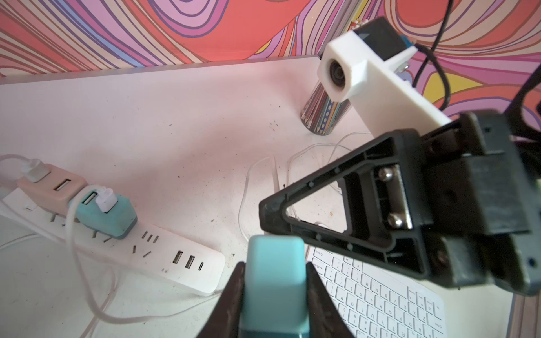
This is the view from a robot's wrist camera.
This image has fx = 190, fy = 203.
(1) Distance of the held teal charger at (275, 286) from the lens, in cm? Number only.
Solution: 8.0
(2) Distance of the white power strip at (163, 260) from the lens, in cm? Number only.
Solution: 20.1
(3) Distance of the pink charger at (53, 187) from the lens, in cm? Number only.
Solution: 16.6
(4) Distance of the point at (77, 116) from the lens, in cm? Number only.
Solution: 27.2
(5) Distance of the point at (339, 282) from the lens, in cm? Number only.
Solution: 27.3
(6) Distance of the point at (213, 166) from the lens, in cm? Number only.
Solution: 30.2
